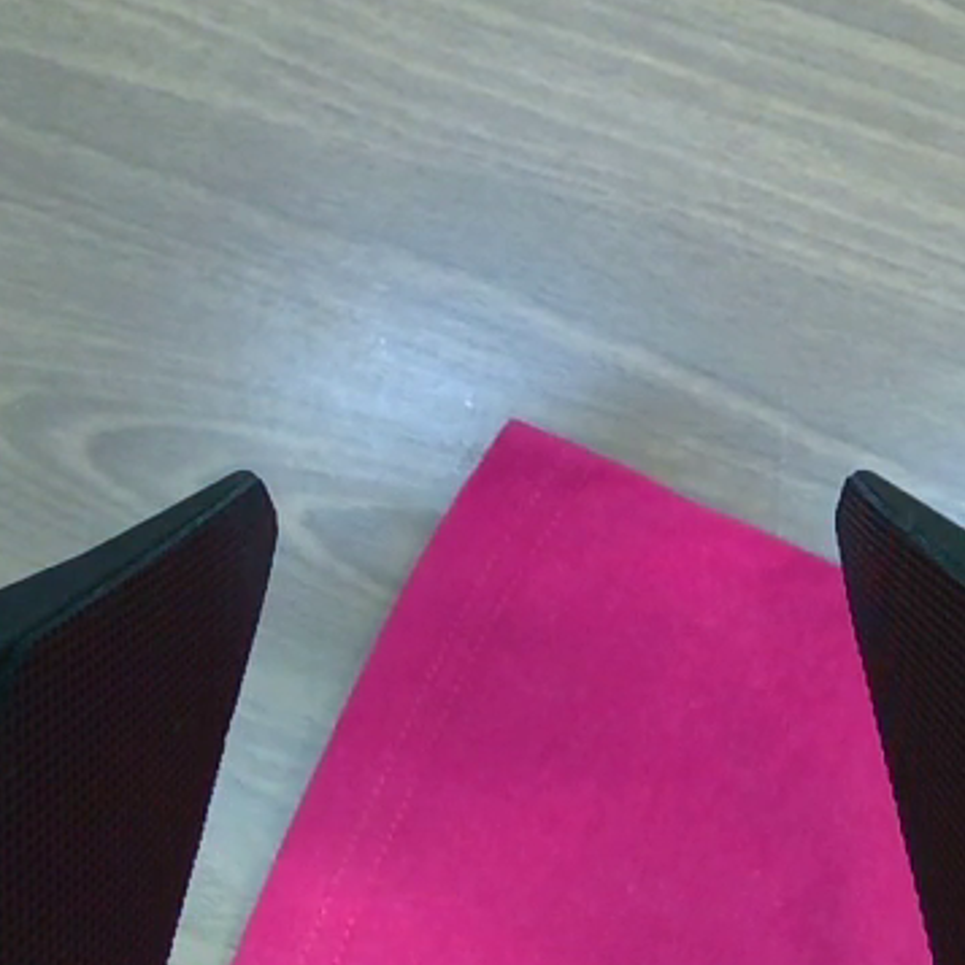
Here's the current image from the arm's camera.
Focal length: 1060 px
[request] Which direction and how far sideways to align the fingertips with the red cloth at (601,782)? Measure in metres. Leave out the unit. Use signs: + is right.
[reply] 0.008
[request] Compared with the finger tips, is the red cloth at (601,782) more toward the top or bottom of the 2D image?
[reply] bottom
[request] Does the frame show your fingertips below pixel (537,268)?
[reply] yes
